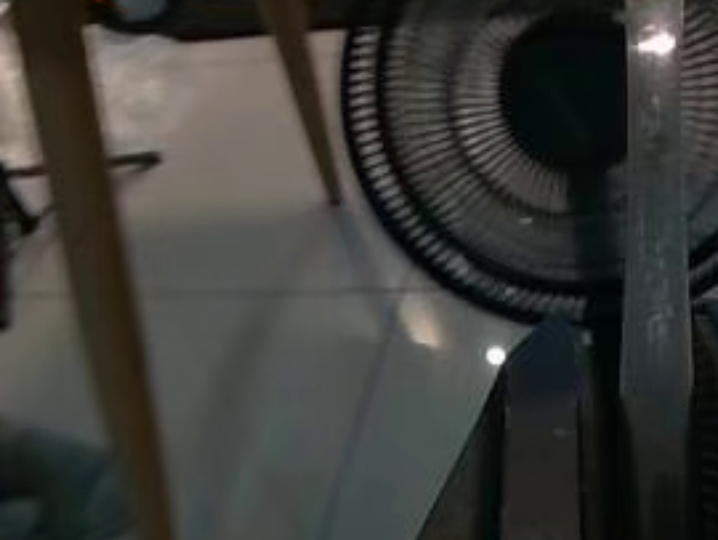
**Question:** Which of point (73, 121) and point (597, 472) is at the front, depth-wise?
**Answer:** point (597, 472)

**Question:** Verify: point (472, 472) has smaller depth from the camera than point (583, 288). (yes/no)
**Answer:** yes

**Question:** Depth reading at point (575, 174)?
**Answer:** about 0.745 m

**Question:** What depth does the camera see point (386, 97) at?
**Answer:** about 0.775 m

